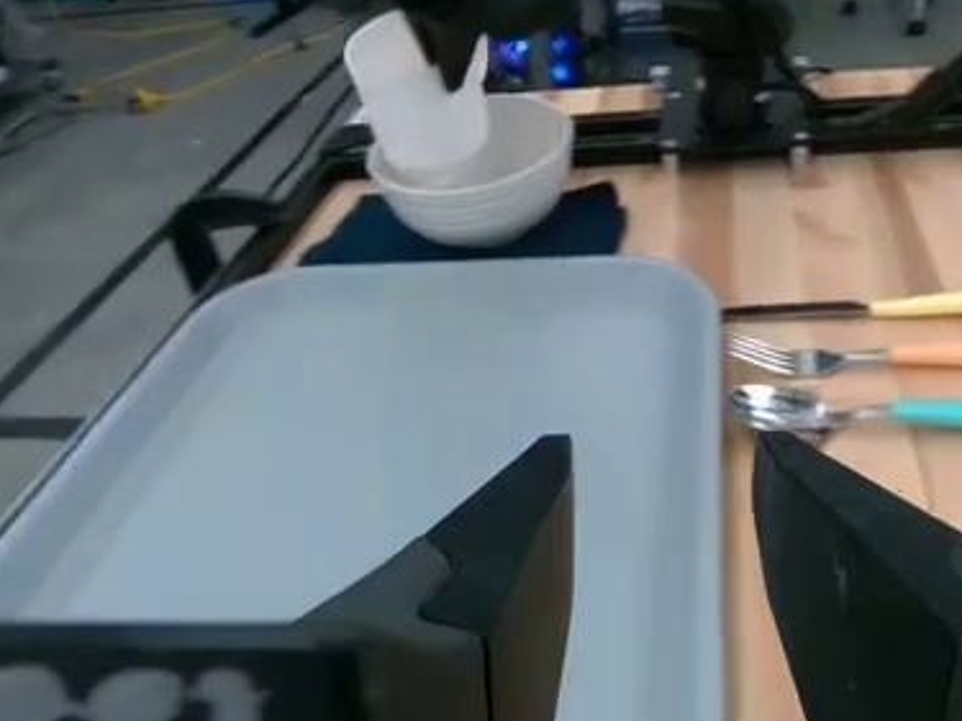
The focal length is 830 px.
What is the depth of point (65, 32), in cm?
453.1
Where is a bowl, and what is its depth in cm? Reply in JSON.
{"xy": [478, 214], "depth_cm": 57.5}
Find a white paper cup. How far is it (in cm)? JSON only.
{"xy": [427, 121], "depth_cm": 57.9}
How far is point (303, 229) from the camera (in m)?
0.688
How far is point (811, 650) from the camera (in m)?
0.085
